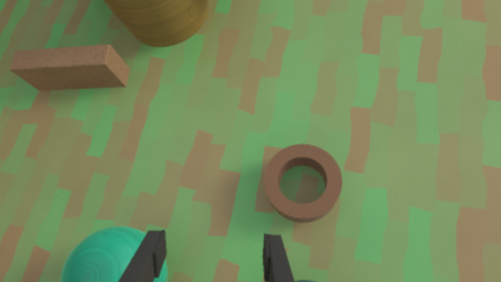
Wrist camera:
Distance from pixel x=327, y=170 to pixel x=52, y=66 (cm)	23.0
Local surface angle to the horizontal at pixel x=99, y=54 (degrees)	0
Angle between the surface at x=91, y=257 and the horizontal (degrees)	21
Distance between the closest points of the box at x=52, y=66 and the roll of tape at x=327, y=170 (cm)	15.0
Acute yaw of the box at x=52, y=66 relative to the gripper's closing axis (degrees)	1
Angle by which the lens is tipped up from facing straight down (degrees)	24
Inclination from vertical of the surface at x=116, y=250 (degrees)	53
